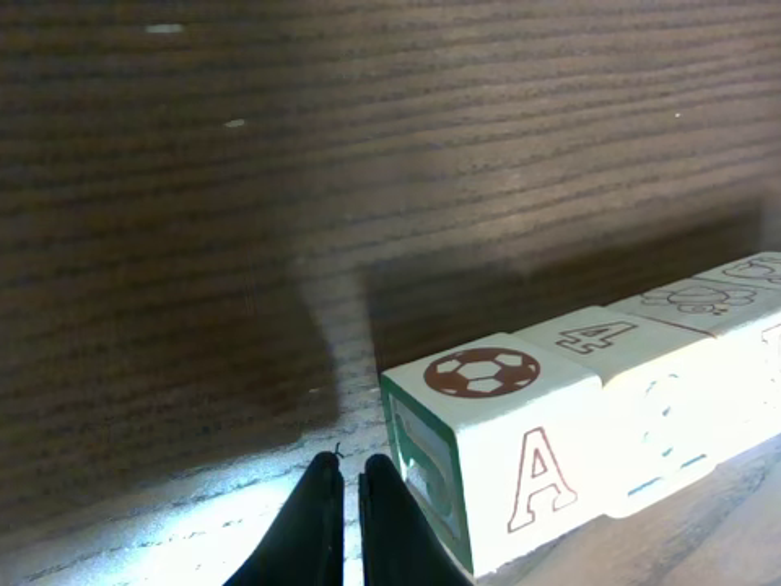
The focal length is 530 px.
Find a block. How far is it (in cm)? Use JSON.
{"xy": [501, 425], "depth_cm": 8.5}
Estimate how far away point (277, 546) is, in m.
0.062
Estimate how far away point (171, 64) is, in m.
0.085
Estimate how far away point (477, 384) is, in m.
0.095
